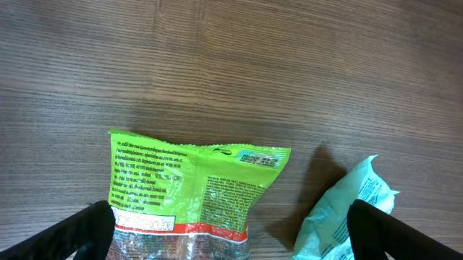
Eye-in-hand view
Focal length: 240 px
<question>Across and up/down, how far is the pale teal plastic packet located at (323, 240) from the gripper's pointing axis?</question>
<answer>right by 3.3 inches and down by 4.4 inches</answer>
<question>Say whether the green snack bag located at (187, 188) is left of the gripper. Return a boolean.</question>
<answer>true</answer>
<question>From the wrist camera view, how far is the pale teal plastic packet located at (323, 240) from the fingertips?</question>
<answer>6.3 inches</answer>
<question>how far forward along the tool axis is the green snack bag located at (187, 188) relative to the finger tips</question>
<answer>2.8 inches</answer>
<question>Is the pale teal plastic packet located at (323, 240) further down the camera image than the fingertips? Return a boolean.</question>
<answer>true</answer>
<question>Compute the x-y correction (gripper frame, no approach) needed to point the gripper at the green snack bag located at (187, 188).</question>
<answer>left by 1.3 inches and down by 1.8 inches</answer>
